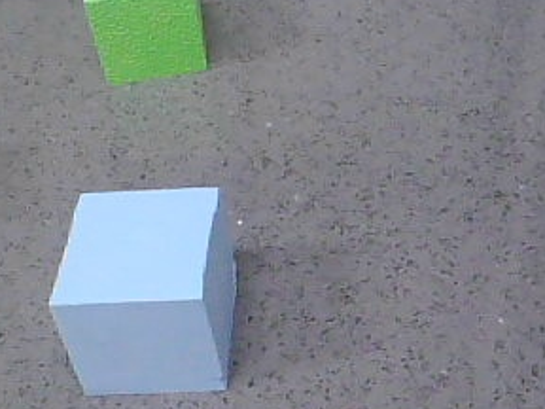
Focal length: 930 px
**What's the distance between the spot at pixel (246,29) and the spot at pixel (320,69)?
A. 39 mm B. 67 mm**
B

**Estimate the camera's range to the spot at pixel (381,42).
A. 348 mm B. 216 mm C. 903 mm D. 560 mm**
D

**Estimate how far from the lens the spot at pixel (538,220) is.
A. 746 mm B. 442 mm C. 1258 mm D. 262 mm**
B

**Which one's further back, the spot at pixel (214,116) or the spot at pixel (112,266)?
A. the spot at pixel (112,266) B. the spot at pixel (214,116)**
B

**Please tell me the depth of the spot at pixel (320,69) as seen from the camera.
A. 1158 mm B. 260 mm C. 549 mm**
C

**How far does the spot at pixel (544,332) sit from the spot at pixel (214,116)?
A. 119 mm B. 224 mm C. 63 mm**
B

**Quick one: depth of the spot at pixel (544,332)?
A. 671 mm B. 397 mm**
B

